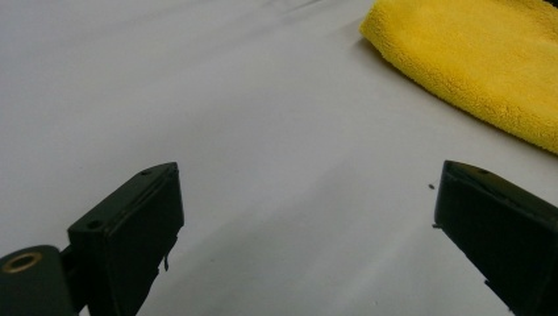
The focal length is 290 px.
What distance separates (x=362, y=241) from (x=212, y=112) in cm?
11.0

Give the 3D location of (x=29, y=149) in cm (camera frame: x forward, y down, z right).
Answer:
(14.9, -0.5, -13.2)

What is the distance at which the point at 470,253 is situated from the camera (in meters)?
0.08

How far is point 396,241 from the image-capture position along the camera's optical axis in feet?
0.45

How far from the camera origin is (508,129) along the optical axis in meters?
0.18

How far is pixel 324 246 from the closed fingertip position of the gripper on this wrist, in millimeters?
40

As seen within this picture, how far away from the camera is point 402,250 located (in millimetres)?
134

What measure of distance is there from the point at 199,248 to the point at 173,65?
4.99 inches

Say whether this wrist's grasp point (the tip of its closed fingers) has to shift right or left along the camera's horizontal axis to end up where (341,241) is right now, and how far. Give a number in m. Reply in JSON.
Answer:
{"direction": "right", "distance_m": 0.020}

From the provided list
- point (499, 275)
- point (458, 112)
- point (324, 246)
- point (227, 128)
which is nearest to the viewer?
point (499, 275)

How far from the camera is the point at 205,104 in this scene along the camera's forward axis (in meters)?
0.17

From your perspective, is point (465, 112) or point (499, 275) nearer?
point (499, 275)

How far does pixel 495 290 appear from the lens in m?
0.07

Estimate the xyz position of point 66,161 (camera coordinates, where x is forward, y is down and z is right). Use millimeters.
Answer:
(147, 2, -110)

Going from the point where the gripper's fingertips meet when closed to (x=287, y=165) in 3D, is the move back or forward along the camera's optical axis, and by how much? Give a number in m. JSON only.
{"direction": "forward", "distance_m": 0.042}

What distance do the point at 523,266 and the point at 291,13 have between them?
0.751ft

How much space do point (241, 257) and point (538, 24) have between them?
0.941 ft

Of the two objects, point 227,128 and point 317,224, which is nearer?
point 317,224

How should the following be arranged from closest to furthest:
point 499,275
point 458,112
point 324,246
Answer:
1. point 499,275
2. point 324,246
3. point 458,112

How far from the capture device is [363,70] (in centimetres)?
20.4

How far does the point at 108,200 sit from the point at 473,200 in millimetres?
96

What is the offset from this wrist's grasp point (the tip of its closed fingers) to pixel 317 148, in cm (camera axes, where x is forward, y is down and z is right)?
(5.0, -1.3, 1.2)

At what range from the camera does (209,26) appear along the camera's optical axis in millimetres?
218

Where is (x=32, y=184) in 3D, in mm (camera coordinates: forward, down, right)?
(139, 13, -121)

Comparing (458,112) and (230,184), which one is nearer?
(230,184)

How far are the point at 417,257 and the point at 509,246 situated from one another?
7.1cm

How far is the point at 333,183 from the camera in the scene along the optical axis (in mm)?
151
